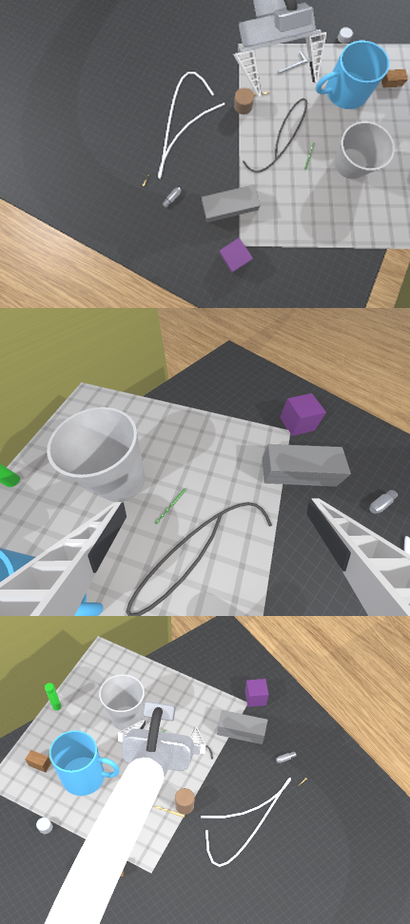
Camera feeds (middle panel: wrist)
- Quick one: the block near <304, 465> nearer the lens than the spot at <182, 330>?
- Yes.
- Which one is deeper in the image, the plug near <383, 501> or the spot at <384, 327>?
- The spot at <384, 327>.
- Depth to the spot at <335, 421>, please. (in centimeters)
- 36.4 cm.
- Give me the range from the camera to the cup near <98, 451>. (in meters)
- 0.287 m.
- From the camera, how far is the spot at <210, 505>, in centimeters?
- 28.9 cm.
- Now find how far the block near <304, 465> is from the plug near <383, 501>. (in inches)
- 4.2 in.
